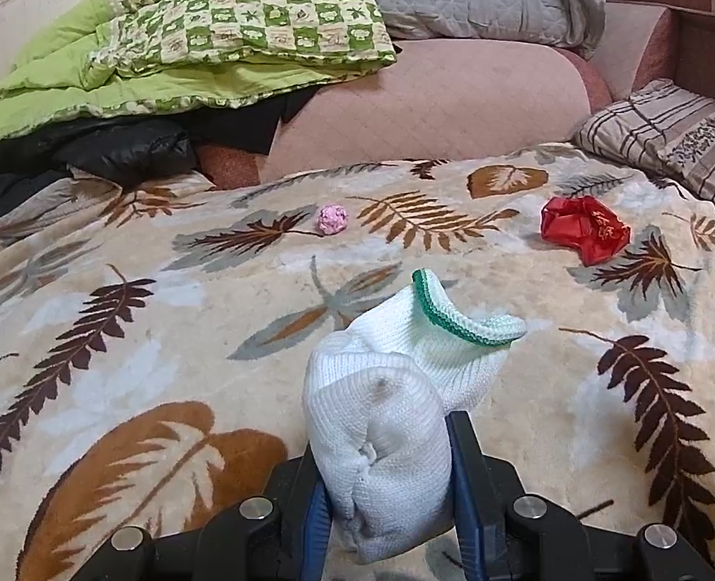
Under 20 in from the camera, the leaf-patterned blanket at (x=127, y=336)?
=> yes
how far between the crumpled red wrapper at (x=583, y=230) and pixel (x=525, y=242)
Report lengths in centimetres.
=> 5.6 cm
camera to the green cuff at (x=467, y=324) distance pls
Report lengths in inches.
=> 5.0 in
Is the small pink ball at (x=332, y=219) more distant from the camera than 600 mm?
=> no
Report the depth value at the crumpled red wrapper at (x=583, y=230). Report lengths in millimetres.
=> 349 mm
